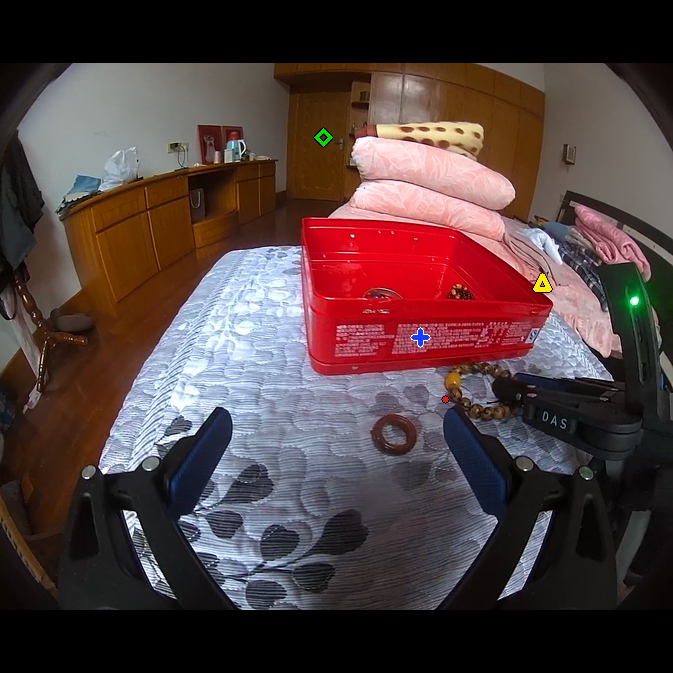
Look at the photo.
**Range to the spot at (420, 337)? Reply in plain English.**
Along the camera's viewing axis, the spot at (420, 337) is 18.7 centimetres out.

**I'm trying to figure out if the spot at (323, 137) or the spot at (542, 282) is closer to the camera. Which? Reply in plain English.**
Weighing the spot at (323, 137) against the spot at (542, 282) for camera distance, the nearer is the spot at (542, 282).

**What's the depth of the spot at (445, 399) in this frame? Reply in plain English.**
The distance between the lens and the spot at (445, 399) is 18.7 centimetres.

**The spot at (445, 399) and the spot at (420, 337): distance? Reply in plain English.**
A straight line from the spot at (445, 399) to the spot at (420, 337) would be 5.3 centimetres long.

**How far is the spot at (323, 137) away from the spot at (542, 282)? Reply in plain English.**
Measured point to point, the spot at (323, 137) and the spot at (542, 282) are 371.5 centimetres apart.

